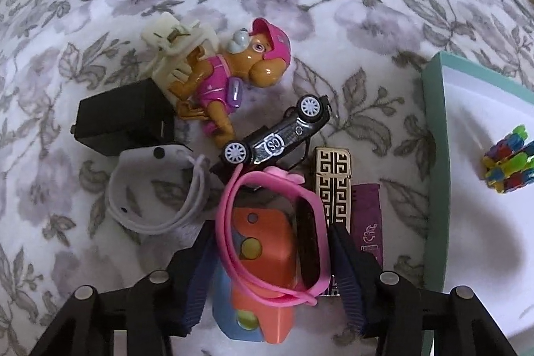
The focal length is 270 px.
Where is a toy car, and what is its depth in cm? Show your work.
Pixel: (265, 146)
Opposite edges: (221, 179), (330, 111)
Size in pixels = √((330 − 221)² + (179 − 111)²) = 128 px
True size ≈ 6.5 cm
Distance = focal length × true size / size in pixels = 270 × 6.5 / 128 = 13.7 cm
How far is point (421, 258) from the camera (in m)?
0.138
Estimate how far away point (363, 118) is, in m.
0.164
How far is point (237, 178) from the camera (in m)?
0.114
